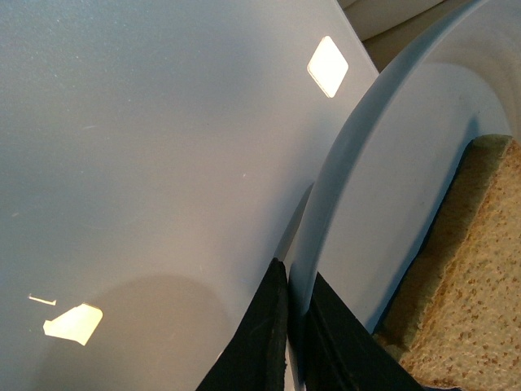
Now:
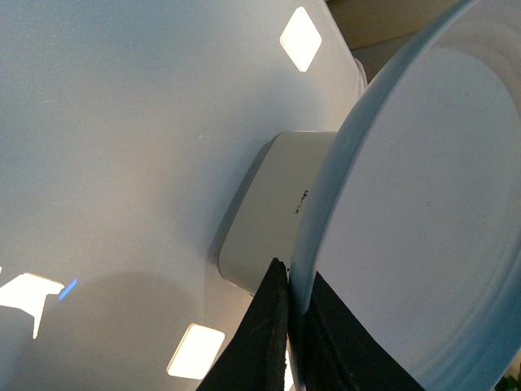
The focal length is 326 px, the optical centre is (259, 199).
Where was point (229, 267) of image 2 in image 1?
hidden
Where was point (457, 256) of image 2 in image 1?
out of view
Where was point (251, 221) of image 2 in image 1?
hidden
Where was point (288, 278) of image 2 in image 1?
on the gripper
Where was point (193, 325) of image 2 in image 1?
hidden
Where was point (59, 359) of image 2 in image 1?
out of view
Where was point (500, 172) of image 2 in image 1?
out of view
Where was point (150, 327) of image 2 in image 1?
[206, 367]
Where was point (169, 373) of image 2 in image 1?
out of view
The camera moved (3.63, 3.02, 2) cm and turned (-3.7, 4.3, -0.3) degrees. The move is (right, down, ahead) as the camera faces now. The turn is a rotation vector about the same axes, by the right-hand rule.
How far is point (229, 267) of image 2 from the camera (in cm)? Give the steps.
In image 1: hidden, so can't triangulate
Depth ≈ 44.6 cm
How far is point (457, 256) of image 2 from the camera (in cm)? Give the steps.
In image 1: out of view, so can't triangulate
Depth ≈ 17.8 cm
